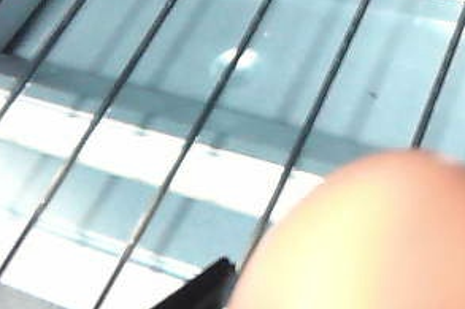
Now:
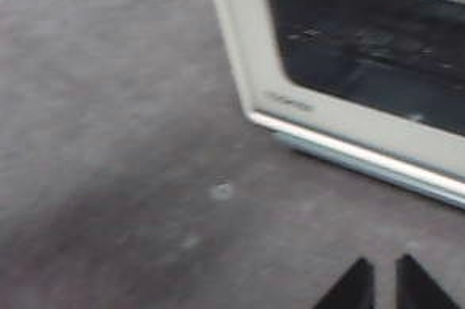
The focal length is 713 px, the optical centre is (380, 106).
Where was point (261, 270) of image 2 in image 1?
out of view
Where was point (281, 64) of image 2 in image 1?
out of view
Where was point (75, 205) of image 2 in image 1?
out of view
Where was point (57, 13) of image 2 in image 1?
out of view
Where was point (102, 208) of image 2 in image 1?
out of view
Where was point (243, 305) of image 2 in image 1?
out of view
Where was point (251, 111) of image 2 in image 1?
out of view
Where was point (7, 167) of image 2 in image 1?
out of view
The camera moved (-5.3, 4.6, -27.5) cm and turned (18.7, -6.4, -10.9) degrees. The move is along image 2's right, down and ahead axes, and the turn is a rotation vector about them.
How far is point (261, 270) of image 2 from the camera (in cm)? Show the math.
Match in image 1: out of view, so can't triangulate
Depth ≈ 43.5 cm
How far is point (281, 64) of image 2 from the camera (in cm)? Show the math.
Match in image 1: out of view, so can't triangulate
Depth ≈ 47.2 cm
